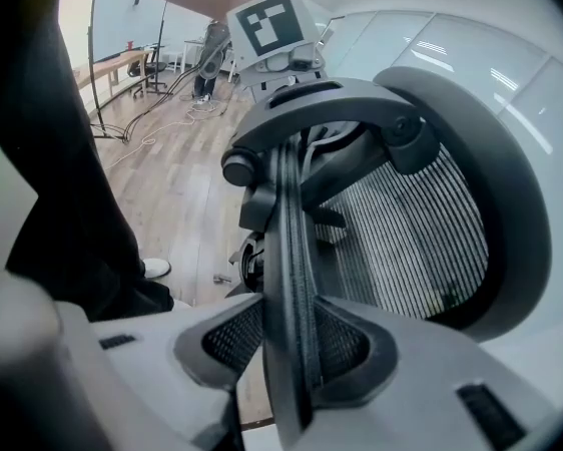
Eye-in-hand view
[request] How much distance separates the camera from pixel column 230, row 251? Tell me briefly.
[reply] The camera is 1.054 meters from pixel column 230, row 251.
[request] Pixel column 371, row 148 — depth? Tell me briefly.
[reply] About 0.144 meters.
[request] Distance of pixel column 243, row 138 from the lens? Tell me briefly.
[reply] I'd estimate 0.137 meters.
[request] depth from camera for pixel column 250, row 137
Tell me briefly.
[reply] About 0.135 meters.
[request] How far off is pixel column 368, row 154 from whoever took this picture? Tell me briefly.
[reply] It's about 0.147 meters away.
